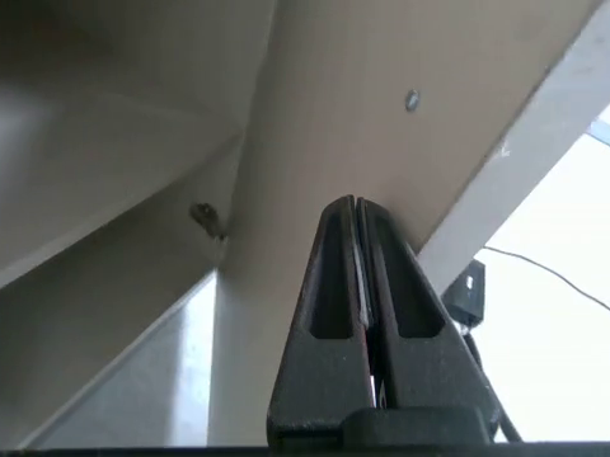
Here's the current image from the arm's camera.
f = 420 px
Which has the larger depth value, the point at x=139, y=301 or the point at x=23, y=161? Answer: The point at x=139, y=301.
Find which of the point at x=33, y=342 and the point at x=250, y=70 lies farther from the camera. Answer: The point at x=33, y=342.
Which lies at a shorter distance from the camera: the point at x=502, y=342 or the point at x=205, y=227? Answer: The point at x=205, y=227.
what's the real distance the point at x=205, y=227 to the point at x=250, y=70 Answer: 10.8 inches.
